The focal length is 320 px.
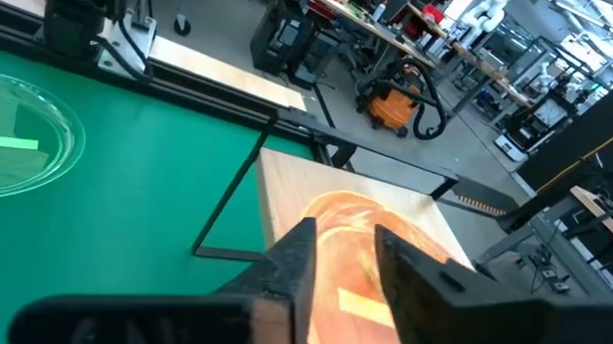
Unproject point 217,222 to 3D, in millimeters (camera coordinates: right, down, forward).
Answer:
(-95, 54, 345)

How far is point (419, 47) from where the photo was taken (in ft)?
10.574

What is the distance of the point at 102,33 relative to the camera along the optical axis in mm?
387

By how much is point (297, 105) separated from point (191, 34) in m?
2.033

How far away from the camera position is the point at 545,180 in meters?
3.591

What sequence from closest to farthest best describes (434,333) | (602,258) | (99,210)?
(434,333) < (99,210) < (602,258)

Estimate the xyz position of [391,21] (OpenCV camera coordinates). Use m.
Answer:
(0.813, -1.440, 3.054)

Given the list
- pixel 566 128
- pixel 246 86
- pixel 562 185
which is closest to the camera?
pixel 246 86

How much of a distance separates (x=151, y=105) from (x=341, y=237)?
1.083 feet

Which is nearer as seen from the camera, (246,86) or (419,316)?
(419,316)

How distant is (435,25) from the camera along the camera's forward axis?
3132mm

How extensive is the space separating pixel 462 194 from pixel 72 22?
316.0 centimetres

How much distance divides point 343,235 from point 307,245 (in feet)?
0.401

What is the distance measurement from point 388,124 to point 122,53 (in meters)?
2.794

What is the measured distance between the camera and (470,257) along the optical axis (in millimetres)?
2270

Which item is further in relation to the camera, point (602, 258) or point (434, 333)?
point (602, 258)

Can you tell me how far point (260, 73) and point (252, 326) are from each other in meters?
2.600

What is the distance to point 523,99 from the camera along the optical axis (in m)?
4.483

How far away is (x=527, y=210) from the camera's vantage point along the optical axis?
8.826 ft

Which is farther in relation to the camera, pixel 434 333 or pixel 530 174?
pixel 530 174

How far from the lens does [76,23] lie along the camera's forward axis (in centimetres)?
35.5

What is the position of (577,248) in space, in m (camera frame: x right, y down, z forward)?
(1.822, 0.512, 2.115)

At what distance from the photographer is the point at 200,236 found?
29.2cm
